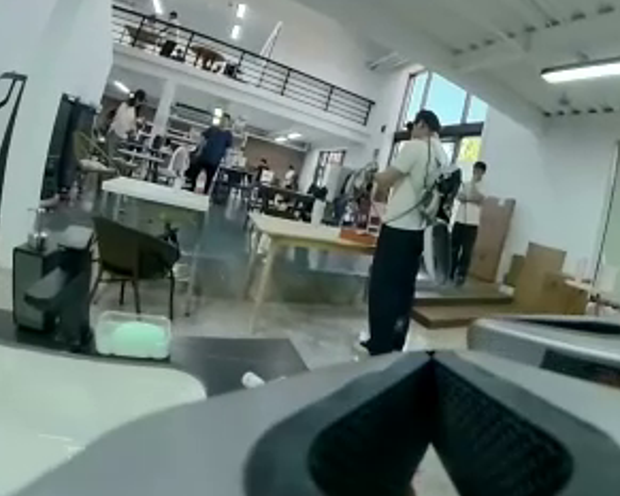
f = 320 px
Q1. camera to the spot at pixel (518, 437) distance pls
Report lengths in mm. Reply in plain English.
A1. The spot at pixel (518, 437) appears at a camera distance of 62 millimetres.

Q2. camera to the spot at pixel (457, 388) distance pls
Report lengths in mm. Reply in plain English.
A2. The spot at pixel (457, 388) appears at a camera distance of 89 millimetres.

Q3. camera to the spot at pixel (403, 194) distance pls
Report lengths in mm. Reply in plain English.
A3. The spot at pixel (403, 194) appears at a camera distance of 1827 millimetres.

Q4. camera to the spot at pixel (446, 375) distance pls
Report lengths in mm. Reply in plain English.
A4. The spot at pixel (446, 375) appears at a camera distance of 94 millimetres.

